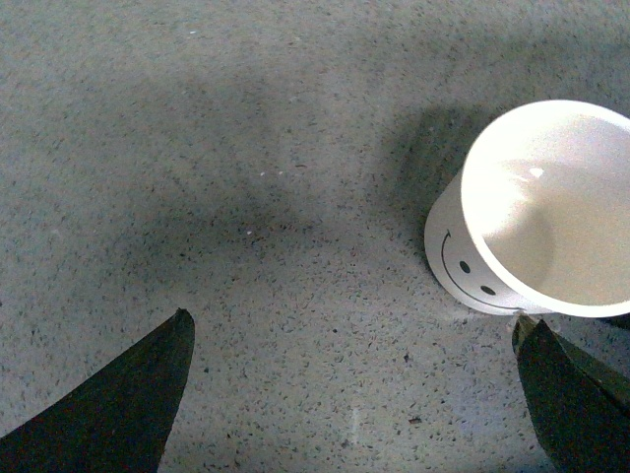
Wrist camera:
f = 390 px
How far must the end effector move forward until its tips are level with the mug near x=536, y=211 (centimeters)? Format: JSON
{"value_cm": 14.4}
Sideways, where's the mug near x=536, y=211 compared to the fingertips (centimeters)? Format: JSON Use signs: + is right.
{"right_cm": 13.1}
